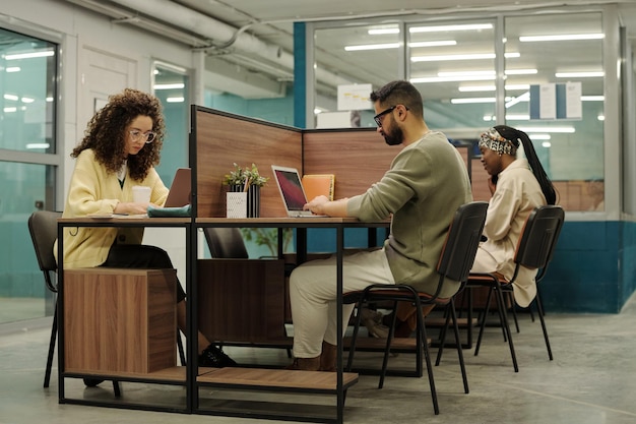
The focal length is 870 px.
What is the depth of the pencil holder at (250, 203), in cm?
356.6
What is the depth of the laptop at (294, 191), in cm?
409.8
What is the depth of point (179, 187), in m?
3.574
